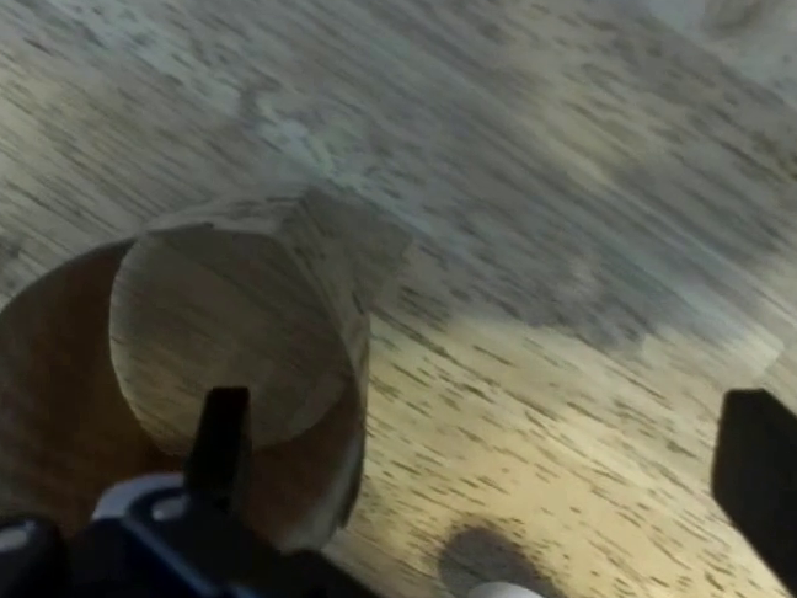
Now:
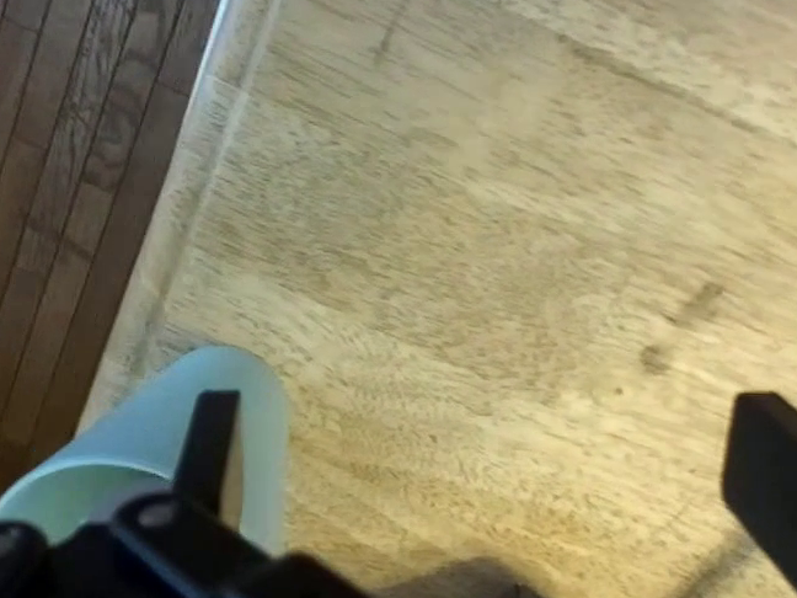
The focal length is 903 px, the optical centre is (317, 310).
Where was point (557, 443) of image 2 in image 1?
out of view
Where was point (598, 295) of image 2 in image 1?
out of view
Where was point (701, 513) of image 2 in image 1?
hidden
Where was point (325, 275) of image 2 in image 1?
out of view
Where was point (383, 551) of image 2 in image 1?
out of view
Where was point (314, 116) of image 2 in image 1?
out of view
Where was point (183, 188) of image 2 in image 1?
out of view
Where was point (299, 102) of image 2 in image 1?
out of view
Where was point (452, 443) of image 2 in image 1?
out of view
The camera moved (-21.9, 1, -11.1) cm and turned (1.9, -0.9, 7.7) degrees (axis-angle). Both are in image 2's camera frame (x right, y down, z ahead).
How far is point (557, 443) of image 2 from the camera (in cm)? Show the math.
Match in image 1: out of view, so can't triangulate
Depth by eye ≈ 36.1 cm
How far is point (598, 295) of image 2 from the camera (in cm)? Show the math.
Match in image 1: out of view, so can't triangulate
Depth by eye ≈ 33.9 cm
